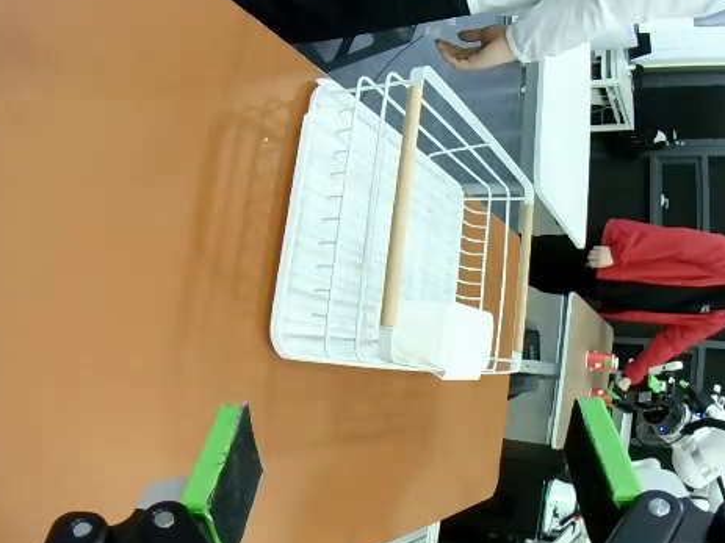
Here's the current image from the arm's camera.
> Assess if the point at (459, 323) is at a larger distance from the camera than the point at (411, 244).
no
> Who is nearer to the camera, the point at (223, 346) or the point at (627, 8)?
the point at (223, 346)
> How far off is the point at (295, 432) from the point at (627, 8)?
28.4 inches
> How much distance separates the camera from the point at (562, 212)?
57.9 inches
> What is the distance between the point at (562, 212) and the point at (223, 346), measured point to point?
46.8 inches
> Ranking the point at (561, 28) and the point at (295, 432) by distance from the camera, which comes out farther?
the point at (561, 28)
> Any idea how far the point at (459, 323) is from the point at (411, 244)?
8.8 inches
